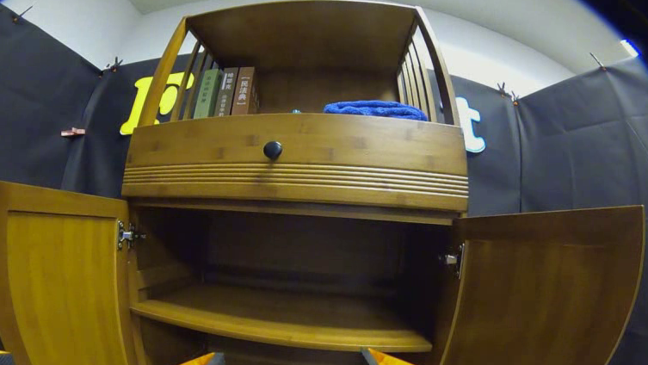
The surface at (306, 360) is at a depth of 67.5 centimeters.
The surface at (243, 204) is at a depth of 38.2 centimeters.
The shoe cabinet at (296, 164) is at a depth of 38.2 centimeters.
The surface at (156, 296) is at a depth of 45.5 centimeters.
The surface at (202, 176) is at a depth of 38.0 centimeters.
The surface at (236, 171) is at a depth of 38.1 centimeters.
